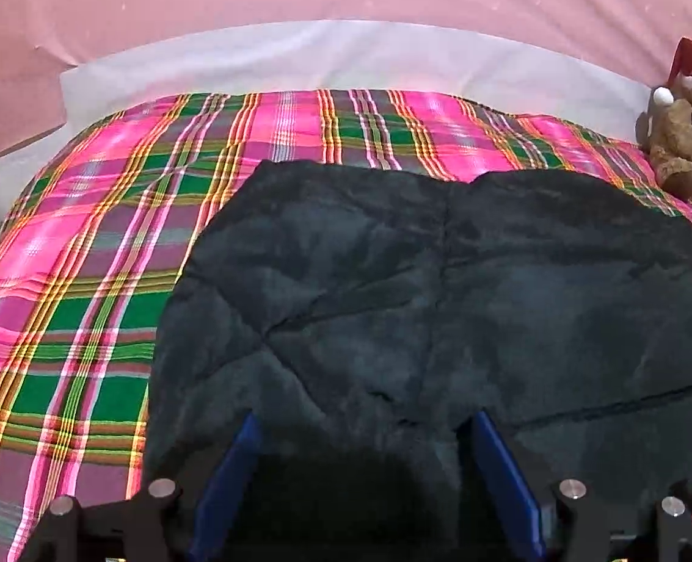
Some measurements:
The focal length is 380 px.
**The black garment @ (461, 321) is how far from the camera in inches? A rough figure will do.**
6

**For my depth test, please say which of the point at (54, 320) and the point at (533, 117) is the farther object.**
point at (533, 117)

**Compute the depth of the pink-and-green plaid bedspread @ (64, 321) in camera coordinates. Measure in inches. A rough figure will do.**
9

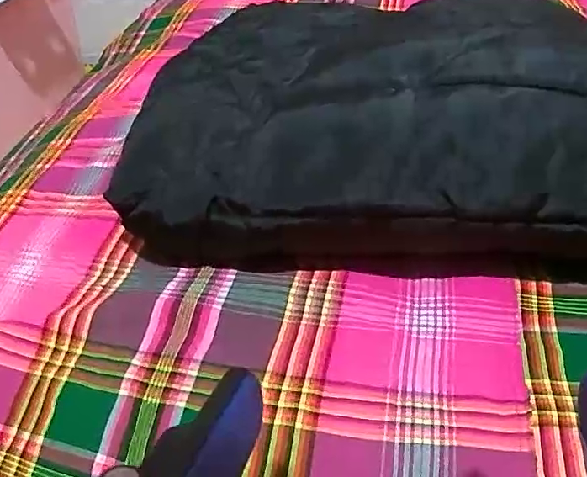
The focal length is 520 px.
**The black quilted jacket @ (468, 128) is how far from the camera in inches? A rough figure will do.**
10

**Compute the depth of the point at (228, 249) in camera coordinates. Measure in inches. A rough figure will do.**
12

